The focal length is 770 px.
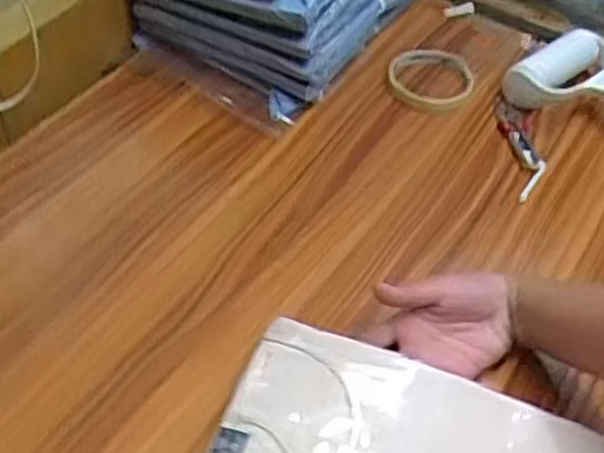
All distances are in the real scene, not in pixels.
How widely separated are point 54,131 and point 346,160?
27.8 centimetres

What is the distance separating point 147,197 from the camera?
691mm

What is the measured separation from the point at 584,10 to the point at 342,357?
1.950 feet

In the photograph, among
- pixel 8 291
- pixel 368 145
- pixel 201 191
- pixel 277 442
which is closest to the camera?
pixel 277 442

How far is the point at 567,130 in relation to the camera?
0.79m

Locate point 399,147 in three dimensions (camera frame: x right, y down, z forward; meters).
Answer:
(0.096, -0.077, 0.782)

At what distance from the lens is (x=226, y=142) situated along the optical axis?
0.72m

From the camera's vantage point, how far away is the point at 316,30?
0.73 m

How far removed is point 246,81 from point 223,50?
0.04 meters

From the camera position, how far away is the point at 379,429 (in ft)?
1.68

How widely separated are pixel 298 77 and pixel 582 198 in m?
0.29

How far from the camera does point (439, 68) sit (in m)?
0.84

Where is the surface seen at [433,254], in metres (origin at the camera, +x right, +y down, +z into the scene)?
(0.114, 0.026, 0.676)

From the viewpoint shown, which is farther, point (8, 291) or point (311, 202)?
point (311, 202)

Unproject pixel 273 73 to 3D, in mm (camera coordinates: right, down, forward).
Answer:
(-29, -148, 771)

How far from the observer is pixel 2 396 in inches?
21.12

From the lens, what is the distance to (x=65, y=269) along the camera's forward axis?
639 mm

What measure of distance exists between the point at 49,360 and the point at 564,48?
24.44 inches

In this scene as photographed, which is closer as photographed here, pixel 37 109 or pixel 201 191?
pixel 201 191

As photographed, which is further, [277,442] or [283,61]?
[283,61]

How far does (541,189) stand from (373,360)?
29.9cm

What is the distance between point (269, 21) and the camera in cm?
72.8

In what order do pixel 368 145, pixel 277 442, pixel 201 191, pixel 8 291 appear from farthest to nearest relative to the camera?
pixel 368 145
pixel 201 191
pixel 8 291
pixel 277 442
